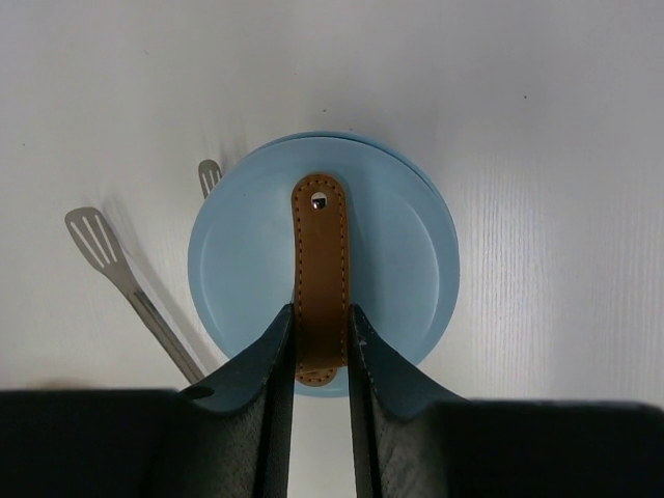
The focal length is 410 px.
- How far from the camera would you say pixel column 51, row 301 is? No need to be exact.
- Its depth is about 39 cm.
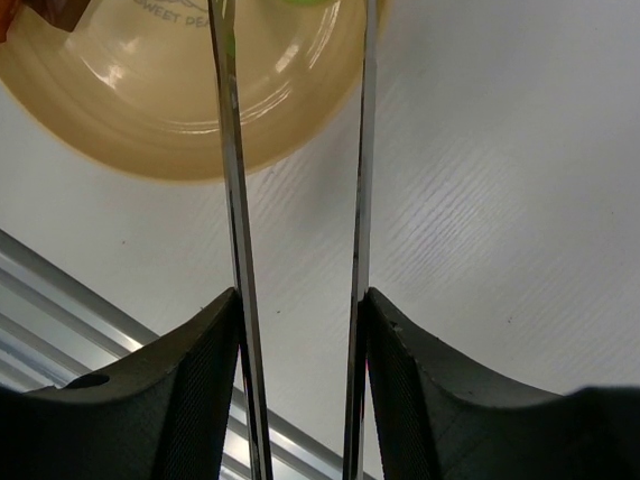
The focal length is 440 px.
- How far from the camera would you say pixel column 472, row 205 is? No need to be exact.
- Its depth is about 24 cm.
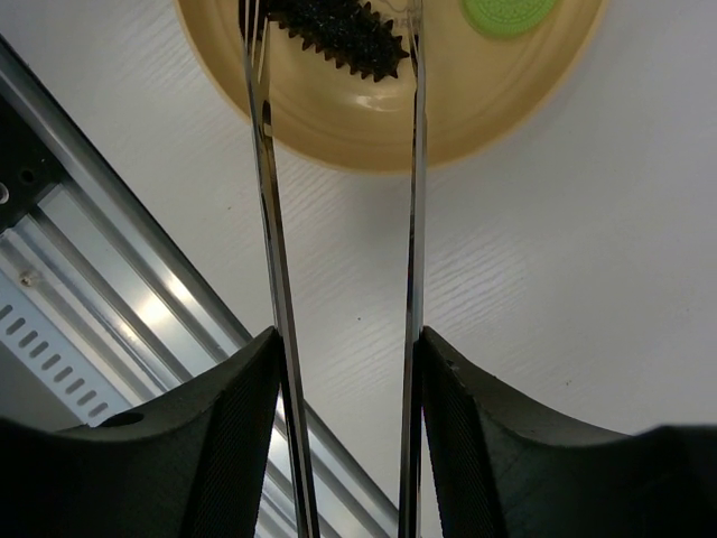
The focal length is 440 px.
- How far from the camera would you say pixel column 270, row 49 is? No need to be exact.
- Its depth is about 22 cm.
